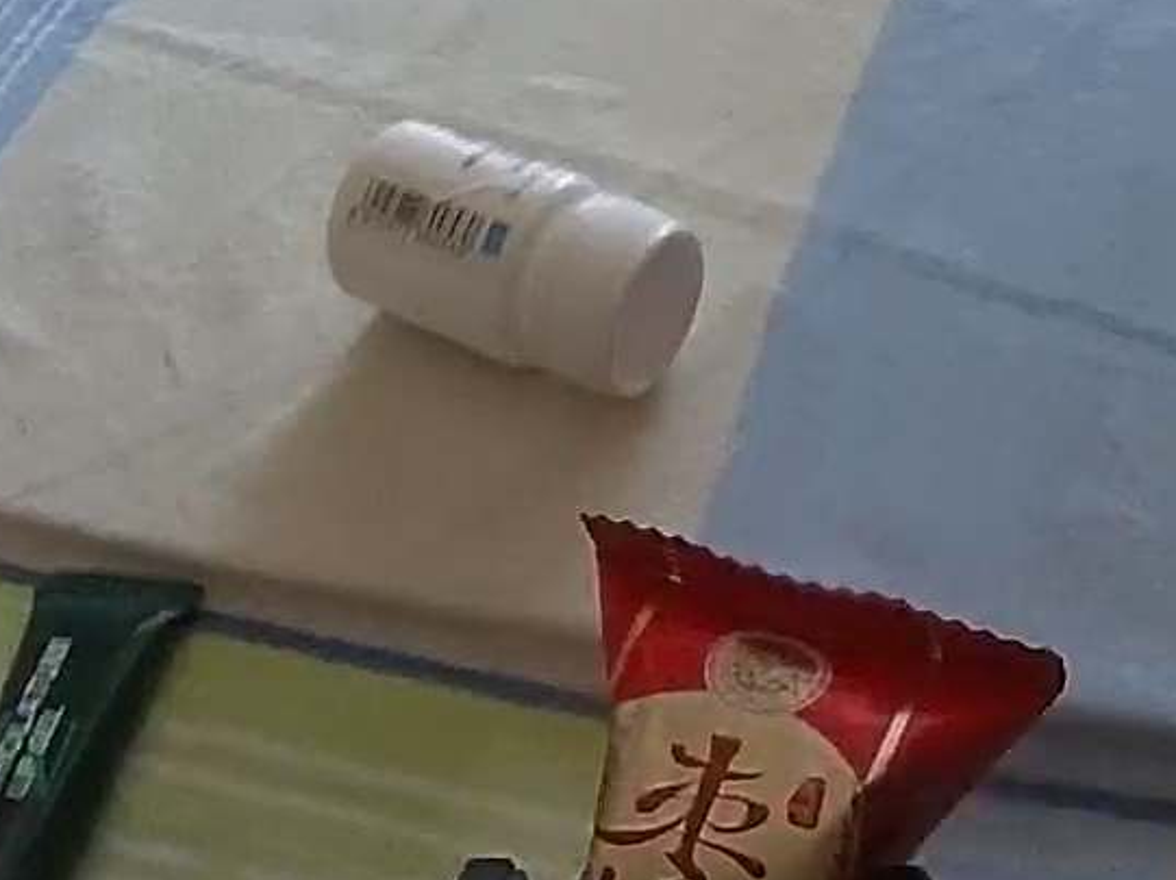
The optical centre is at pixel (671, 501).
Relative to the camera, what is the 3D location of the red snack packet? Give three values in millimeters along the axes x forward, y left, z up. (130, -9, -17)
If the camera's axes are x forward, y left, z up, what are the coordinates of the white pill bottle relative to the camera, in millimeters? (206, 28, 35)
